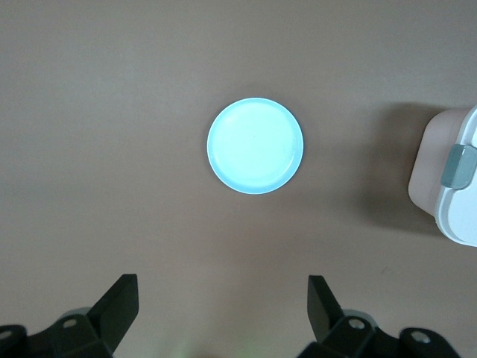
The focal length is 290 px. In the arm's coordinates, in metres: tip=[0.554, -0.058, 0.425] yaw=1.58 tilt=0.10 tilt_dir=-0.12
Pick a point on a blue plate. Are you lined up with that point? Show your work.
Blue plate: pixel (256, 138)
Spot straight below the gripper: (238, 174)
Offset right in the picture ≈ 0.036 m
Offset up in the picture ≈ 0.072 m
Picture right, in the arm's axes = (cos(yaw), sin(yaw)) = (cos(1.58), sin(1.58)) = (-0.009, 1.000)
Picture up, in the arm's axes = (-sin(yaw), cos(yaw)) = (-1.000, -0.009)
Move = offset right × picture right + offset up × picture up = 0.036 × (-0.009, 1.000) + 0.072 × (-1.000, -0.009) = (-0.072, 0.035) m
New position = tip + move = (0.554, -0.058) + (-0.072, 0.035) = (0.482, -0.023) m
Length of the move = √((-0.072)² + 0.035²) = 0.080 m
Lined up (within 0.02 m)? 0.080 ≥ 0.02, so no
